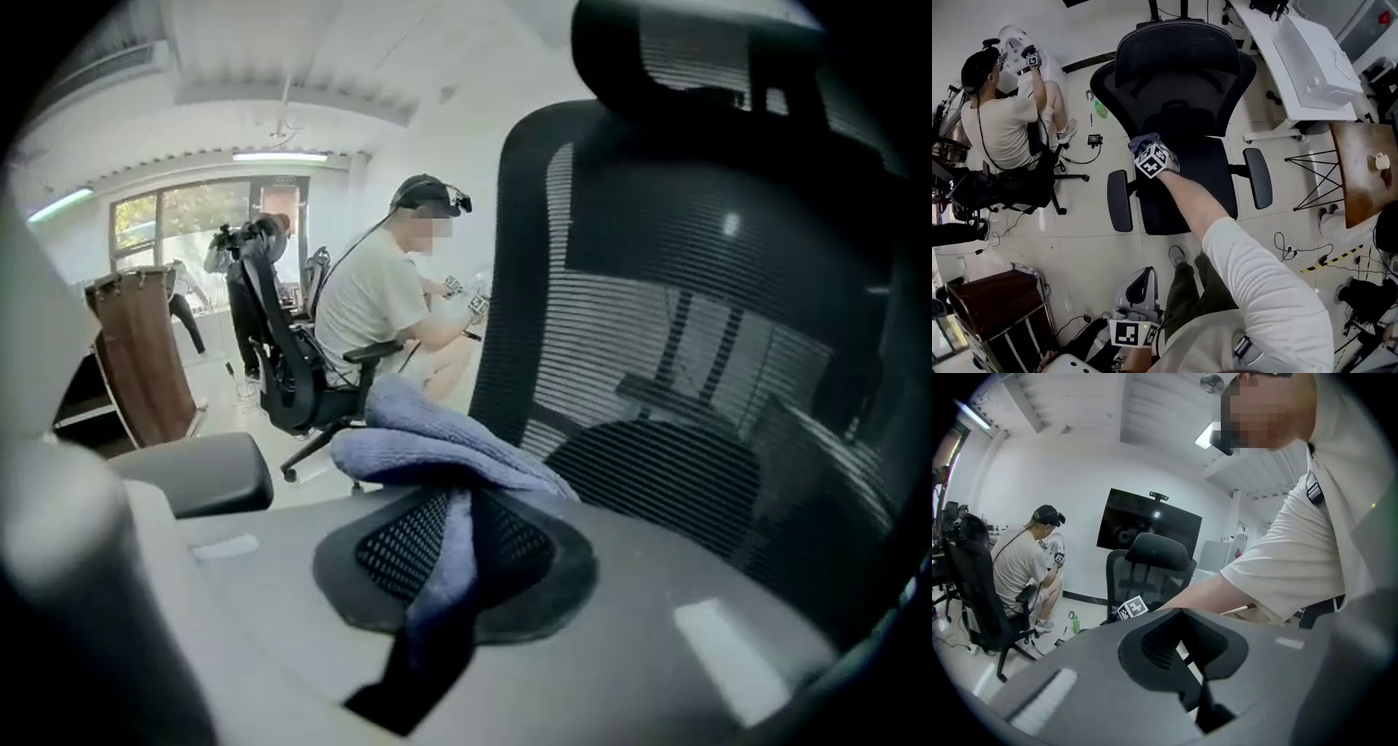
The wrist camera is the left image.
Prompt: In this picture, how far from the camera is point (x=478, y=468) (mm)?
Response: Around 87 mm.

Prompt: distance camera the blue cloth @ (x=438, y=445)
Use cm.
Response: I'd estimate 8.7 cm.

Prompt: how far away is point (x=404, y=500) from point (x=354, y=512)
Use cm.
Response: Estimated: 2.0 cm.

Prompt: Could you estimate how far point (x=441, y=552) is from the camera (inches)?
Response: Depth: 3.5 in.

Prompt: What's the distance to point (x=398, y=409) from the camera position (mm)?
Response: I'd estimate 95 mm.

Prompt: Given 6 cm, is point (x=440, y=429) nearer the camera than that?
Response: Nope

